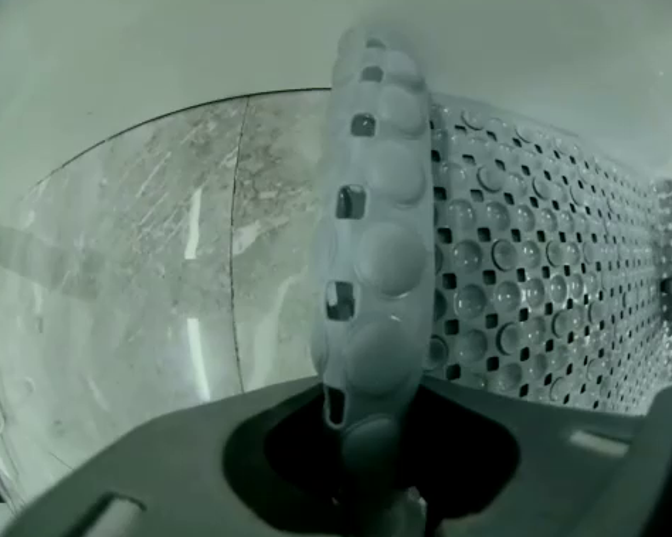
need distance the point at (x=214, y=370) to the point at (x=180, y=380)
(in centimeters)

2.7 centimeters.

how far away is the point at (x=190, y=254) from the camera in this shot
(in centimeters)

12.2 centimeters.

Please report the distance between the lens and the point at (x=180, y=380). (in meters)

0.112 meters.

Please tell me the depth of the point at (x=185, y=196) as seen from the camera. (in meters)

0.127 meters.

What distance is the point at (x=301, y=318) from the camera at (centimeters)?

11.6 centimeters.

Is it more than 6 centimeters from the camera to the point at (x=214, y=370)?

Yes.

